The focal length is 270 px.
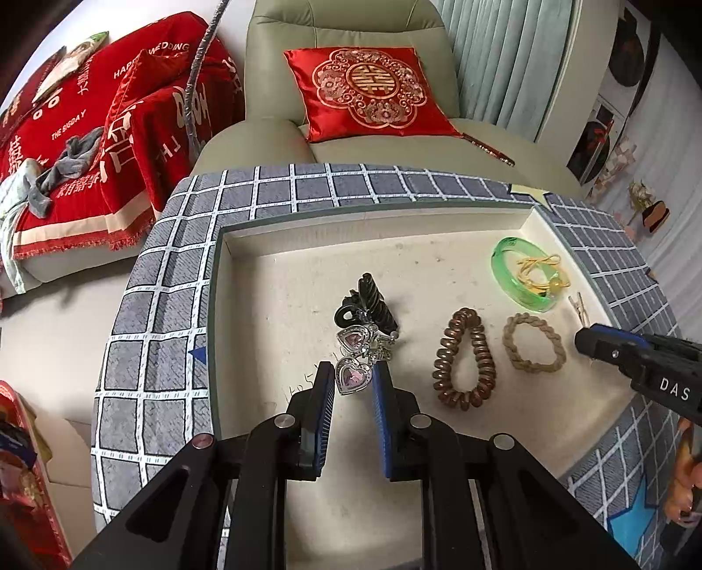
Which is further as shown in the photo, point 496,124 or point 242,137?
point 496,124

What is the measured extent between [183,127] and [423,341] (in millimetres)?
764

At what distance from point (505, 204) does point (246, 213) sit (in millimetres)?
245

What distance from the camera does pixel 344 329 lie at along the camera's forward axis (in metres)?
0.154

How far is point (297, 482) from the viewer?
0.113 m

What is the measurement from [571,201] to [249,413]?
0.519 m

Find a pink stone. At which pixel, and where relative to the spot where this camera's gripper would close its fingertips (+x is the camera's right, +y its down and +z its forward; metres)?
[352, 378], offset (-0.001, 0.006, 0.005)

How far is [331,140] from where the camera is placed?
55.9cm

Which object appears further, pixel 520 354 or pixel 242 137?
pixel 242 137

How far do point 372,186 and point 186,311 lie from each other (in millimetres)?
212

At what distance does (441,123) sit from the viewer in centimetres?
60.2

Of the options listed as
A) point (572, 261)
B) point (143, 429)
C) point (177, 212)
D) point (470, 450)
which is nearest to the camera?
point (470, 450)

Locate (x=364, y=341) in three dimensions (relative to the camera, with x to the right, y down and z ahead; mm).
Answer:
(6, 23, 149)

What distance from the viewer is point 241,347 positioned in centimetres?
15.1

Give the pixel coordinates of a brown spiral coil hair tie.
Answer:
(464, 358)

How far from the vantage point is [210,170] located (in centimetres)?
35.7

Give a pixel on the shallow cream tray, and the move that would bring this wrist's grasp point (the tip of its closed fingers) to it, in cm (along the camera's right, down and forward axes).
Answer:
(395,215), offset (3.2, -9.9, 6.7)

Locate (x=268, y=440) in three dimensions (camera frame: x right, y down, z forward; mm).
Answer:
(-25, 41, 69)

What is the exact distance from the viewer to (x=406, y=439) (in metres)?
0.075

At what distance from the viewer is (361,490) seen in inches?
4.47

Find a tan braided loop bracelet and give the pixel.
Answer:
[533, 342]
